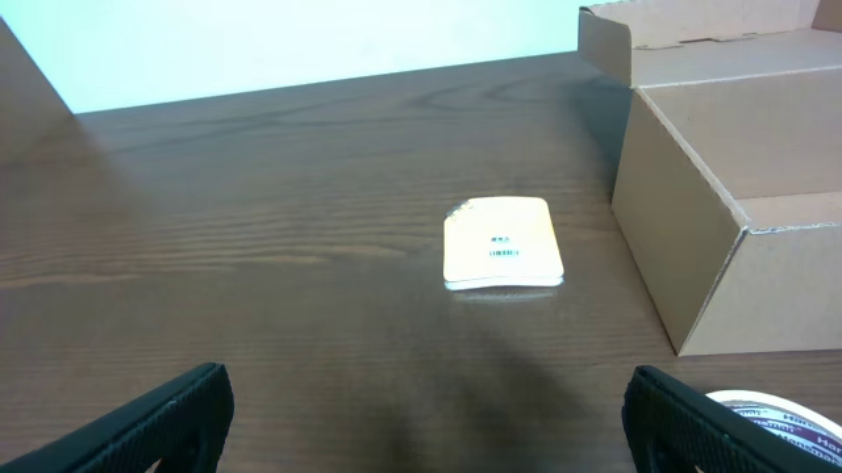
gripper tip distance to the box at (x=726, y=204) (m): 0.161
